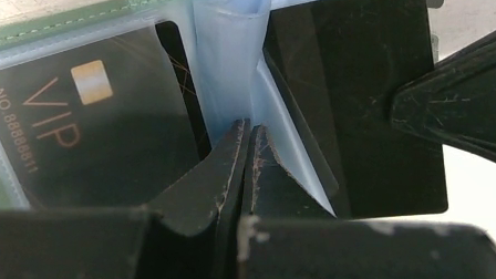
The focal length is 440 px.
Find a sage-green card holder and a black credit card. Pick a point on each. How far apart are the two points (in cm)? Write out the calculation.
Sage-green card holder: pixel (9, 95), depth: about 11.1 cm
Black credit card: pixel (95, 122), depth: about 12.1 cm
Difference in the image plane: about 2.0 cm
Depth difference = 12.1 - 11.1 = 1.0 cm
Total distance = sqrt(difference in the image plane^2 + depth difference^2) = sqrt(2.0^2 + 1.0^2) = 2.2 cm
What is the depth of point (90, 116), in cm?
12.0
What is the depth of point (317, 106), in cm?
14.5
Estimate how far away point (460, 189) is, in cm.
22.2
